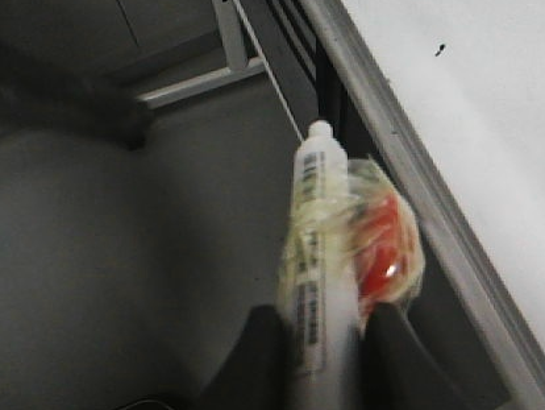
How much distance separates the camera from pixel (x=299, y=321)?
The range from the camera to pixel (x=299, y=321) is 4.4 in.
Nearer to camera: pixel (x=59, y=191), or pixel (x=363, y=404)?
Comparing how far pixel (x=59, y=191) and pixel (x=363, y=404) are from the camera, the nearer is pixel (x=363, y=404).
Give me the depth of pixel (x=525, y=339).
The z-distance from the camera to pixel (x=525, y=339) is 9.4 in.
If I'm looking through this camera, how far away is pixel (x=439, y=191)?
Pixel (x=439, y=191) is at a depth of 10.6 in.
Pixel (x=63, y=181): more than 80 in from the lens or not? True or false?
false
